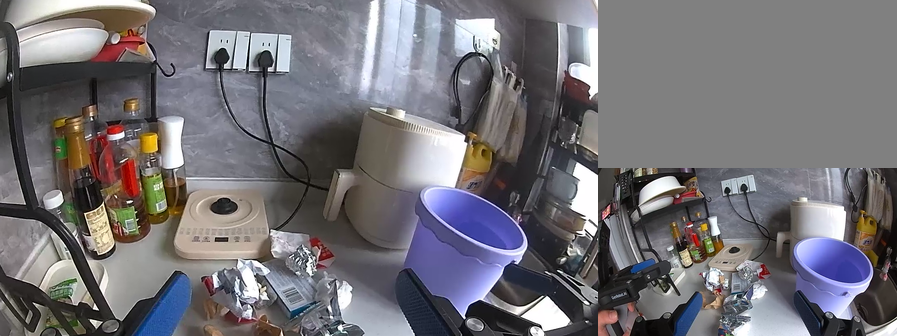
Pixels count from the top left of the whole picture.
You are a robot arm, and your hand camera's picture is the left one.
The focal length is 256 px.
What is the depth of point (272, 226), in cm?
52.0
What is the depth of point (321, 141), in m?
0.588
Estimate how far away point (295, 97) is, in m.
0.528
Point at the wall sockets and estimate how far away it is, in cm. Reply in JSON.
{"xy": [249, 52], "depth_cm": 45.7}
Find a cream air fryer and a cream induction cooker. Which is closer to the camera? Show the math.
Cream air fryer: pixel (407, 180), depth: about 41.1 cm
Cream induction cooker: pixel (222, 224), depth: about 46.2 cm
Compare the depths: 41.1 < 46.2
Closer to the camera: cream air fryer
